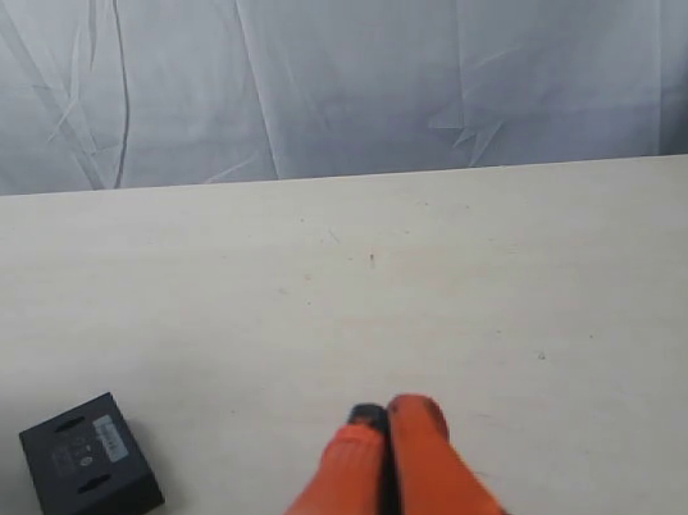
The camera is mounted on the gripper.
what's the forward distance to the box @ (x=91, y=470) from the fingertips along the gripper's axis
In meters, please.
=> Still 0.179 meters.
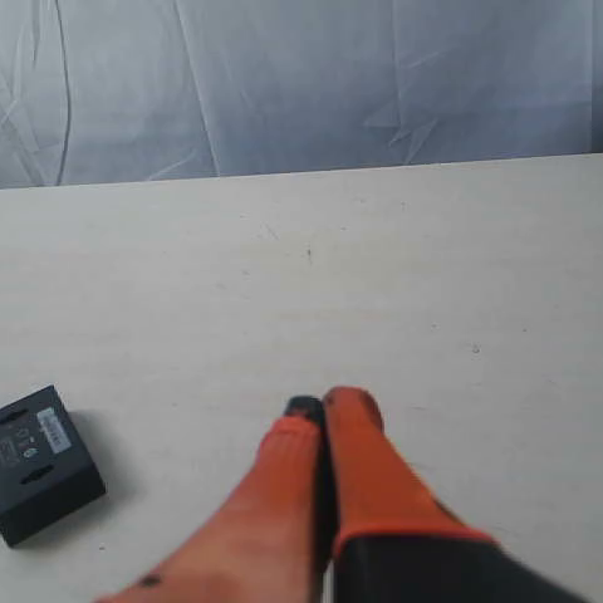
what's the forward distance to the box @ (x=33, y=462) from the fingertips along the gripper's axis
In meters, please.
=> Still 0.179 meters.
